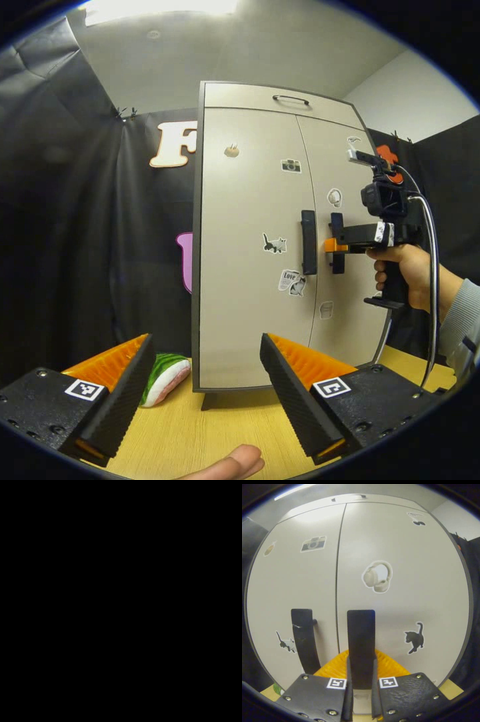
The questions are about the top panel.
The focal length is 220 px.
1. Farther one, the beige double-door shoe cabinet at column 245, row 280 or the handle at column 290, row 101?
the handle
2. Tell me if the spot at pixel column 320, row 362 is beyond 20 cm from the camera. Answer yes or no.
no
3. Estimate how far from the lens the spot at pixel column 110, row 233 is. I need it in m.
0.754 m
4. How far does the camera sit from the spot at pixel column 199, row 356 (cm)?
37.7 cm
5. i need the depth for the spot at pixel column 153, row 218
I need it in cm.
78.5 cm
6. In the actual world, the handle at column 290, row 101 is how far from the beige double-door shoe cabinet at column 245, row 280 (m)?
0.551 m
